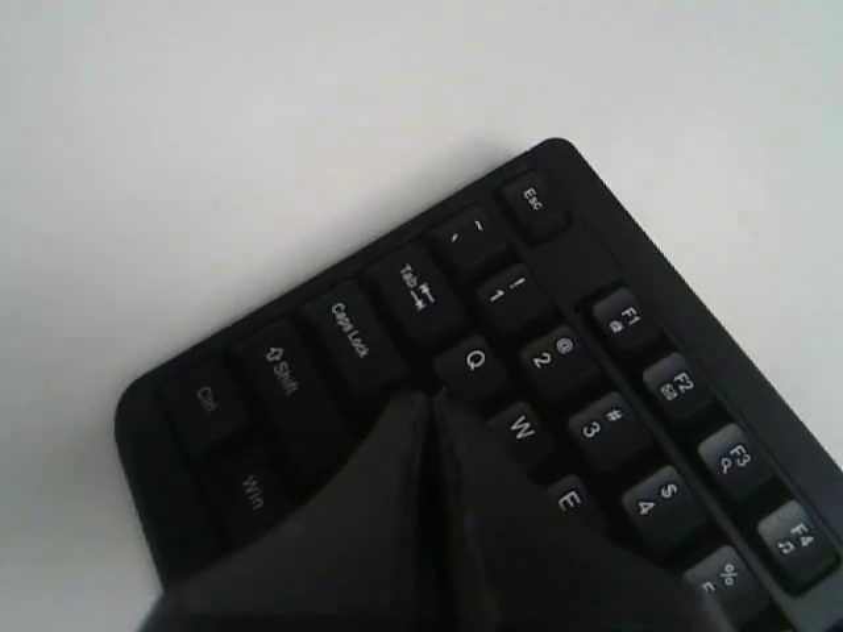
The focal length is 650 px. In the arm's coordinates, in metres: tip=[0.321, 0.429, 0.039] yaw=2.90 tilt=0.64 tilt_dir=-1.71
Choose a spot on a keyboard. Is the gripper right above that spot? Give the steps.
Keyboard: pixel (522, 296)
Where the gripper would land: (436, 473)
Offset right in the picture ~ 0.022 m
Offset up in the picture ~ 0.041 m
Picture right, in the arm's axes = (cos(yaw), sin(yaw)) = (cos(2.90), sin(2.90)) = (-0.971, 0.239)
Picture up, in the arm's axes = (-sin(yaw), cos(yaw)) = (-0.239, -0.971)
Move = offset right * picture right + offset up * picture up = 0.022 * (-0.971, 0.239) + 0.041 * (-0.239, -0.971) = (-0.031, -0.035) m
New position = tip + move = (0.321, 0.429) + (-0.031, -0.035) = (0.290, 0.394) m
Distance to move = sqrt((-0.031)**2 + (-0.035)**2) = 0.047 m
Lined up (within 0.02 m)? 0.047 >= 0.02, so no
